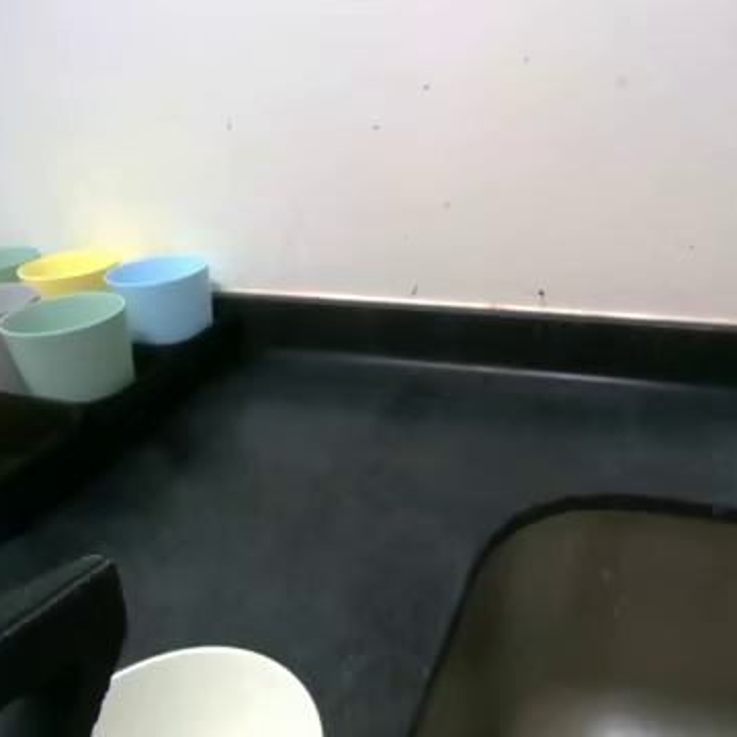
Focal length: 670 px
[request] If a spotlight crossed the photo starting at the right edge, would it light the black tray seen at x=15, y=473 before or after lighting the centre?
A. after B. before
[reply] A
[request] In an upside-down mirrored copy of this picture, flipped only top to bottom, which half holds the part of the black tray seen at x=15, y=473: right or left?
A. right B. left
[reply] B
